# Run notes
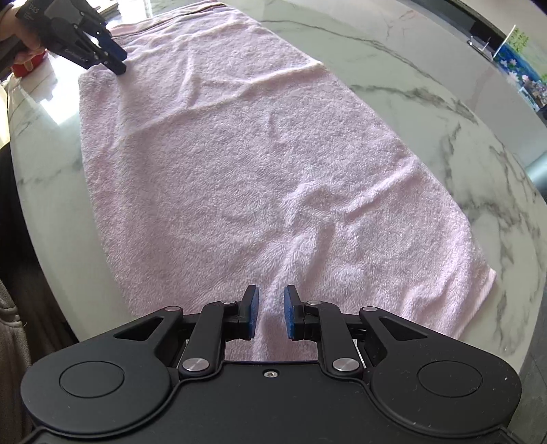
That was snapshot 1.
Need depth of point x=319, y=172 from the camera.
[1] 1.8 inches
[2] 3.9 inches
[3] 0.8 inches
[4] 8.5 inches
4
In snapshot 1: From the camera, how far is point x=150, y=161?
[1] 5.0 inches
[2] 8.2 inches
2
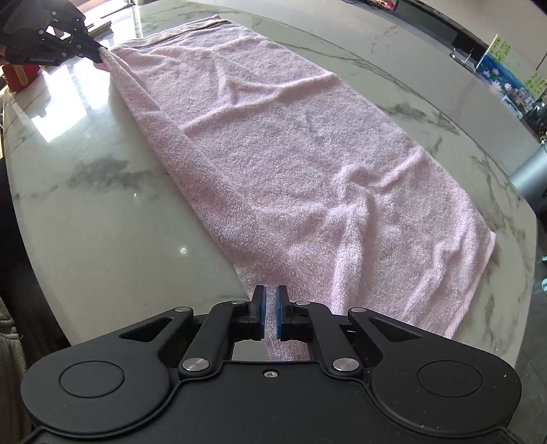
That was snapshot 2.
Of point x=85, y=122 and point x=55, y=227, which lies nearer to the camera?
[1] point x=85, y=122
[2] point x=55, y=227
2
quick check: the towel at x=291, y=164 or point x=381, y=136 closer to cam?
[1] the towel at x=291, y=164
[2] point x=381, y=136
1
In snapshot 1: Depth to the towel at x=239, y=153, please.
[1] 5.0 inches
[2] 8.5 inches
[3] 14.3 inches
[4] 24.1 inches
2
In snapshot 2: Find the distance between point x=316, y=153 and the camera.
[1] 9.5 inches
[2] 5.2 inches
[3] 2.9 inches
1
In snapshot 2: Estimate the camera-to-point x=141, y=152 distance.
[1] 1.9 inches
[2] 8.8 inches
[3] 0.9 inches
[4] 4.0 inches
2
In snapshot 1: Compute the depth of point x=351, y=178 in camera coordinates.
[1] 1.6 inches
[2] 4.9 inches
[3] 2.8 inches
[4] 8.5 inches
4
